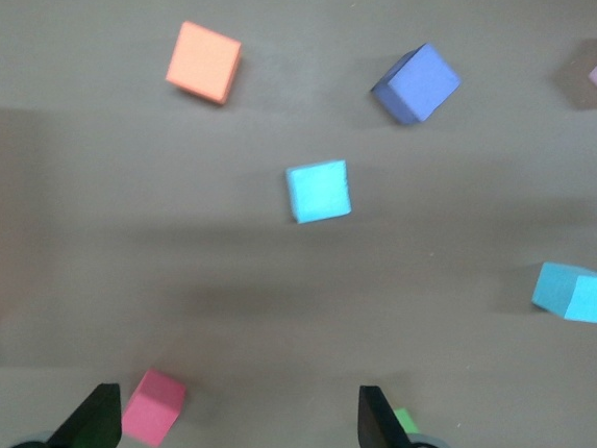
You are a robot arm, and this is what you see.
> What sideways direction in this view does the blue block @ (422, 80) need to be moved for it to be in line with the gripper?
left
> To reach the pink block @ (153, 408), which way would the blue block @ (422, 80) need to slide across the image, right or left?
left
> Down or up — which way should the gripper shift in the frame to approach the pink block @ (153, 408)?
down
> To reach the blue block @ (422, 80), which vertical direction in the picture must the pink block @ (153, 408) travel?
up
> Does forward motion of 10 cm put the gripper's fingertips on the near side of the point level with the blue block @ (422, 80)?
yep
